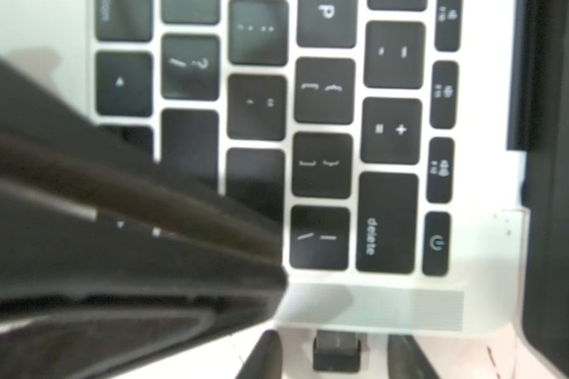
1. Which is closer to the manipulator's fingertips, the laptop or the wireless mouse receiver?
the wireless mouse receiver
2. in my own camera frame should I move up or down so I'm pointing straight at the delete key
up
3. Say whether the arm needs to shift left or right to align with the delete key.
right
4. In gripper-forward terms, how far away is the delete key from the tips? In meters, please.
0.01 m
